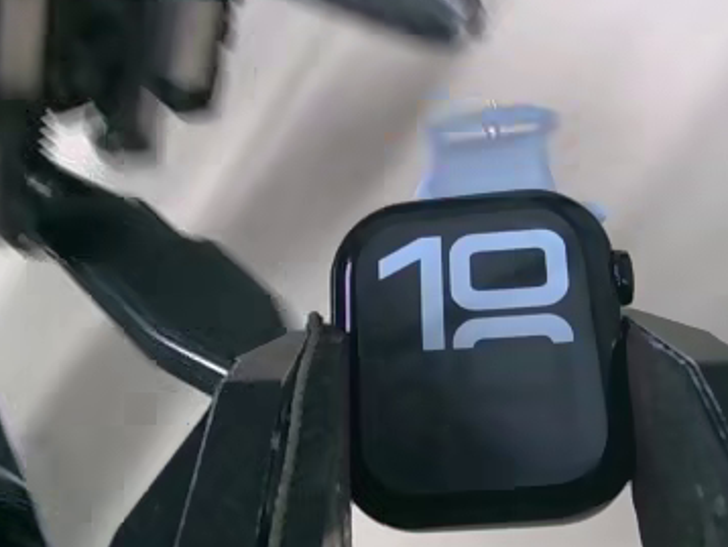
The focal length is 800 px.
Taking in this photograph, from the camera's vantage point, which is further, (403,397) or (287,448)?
(403,397)

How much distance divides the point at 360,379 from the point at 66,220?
82mm

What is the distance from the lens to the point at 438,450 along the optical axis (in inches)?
3.57

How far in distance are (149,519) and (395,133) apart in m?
0.216

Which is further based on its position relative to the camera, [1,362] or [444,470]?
[1,362]

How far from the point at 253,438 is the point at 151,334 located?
0.068 m

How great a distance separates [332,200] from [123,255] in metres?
0.136

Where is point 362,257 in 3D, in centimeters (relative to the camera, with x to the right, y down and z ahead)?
(0.0, -0.2, 10.3)

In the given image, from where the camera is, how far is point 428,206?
0.105 m

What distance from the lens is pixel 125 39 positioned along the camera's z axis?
0.491ft

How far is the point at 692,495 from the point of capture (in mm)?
72

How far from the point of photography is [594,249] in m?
0.098

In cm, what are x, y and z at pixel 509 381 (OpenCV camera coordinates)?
(1.7, 1.2, 9.1)

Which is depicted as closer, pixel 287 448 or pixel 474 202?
pixel 287 448

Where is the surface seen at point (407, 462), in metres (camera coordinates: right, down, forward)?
(0.005, 0.021, 0.091)

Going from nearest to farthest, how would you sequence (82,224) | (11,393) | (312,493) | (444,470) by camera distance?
1. (312,493)
2. (444,470)
3. (82,224)
4. (11,393)

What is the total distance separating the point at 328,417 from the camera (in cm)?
7.7

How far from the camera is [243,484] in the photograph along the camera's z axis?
0.065 meters

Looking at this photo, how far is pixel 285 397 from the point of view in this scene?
0.079 metres

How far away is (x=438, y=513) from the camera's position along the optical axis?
3.52 inches

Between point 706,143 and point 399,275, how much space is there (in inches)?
5.05

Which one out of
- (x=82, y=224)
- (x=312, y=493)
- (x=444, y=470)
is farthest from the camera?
(x=82, y=224)

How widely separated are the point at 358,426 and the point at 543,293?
0.088 feet
